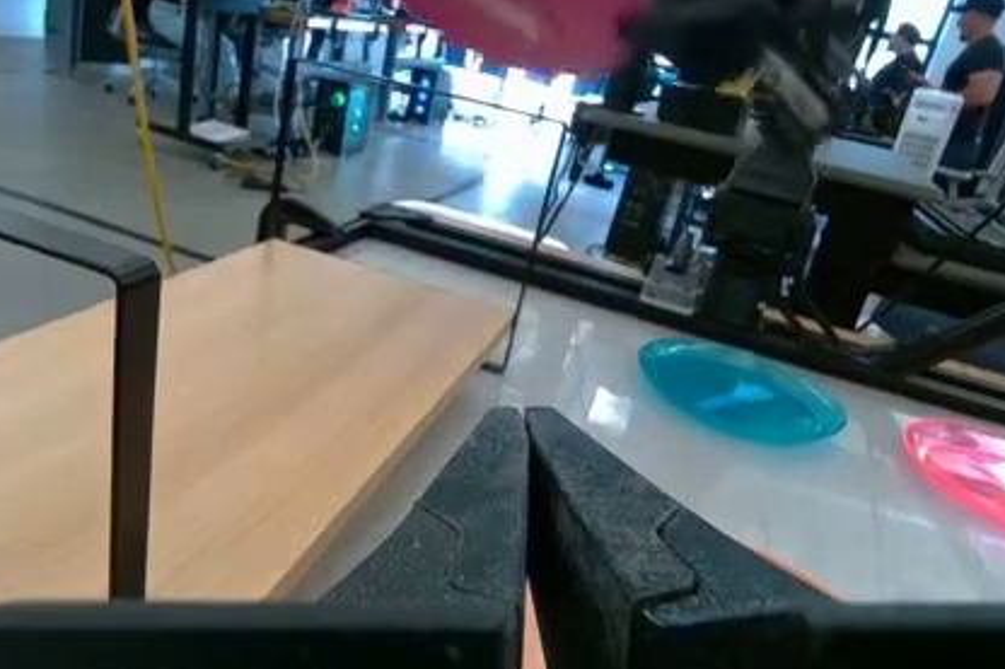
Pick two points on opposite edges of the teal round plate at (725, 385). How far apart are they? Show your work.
True span ≈ 15.4 cm
Opposite edges: (642, 348), (828, 436)
Span in pixels = √((828 - 642)² + (436 - 348)²) = 206 px
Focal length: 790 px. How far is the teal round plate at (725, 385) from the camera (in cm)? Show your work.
Depth = focal length × true span / span in pixels = 790 × 15.4 / 206 = 59.1 cm
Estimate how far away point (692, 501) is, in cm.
47.7
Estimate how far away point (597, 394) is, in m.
0.588
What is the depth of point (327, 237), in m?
0.743
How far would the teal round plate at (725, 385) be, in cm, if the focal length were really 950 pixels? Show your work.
Depth = focal length × true span / span in pixels = 950 × 15.4 / 206 = 71.0 cm
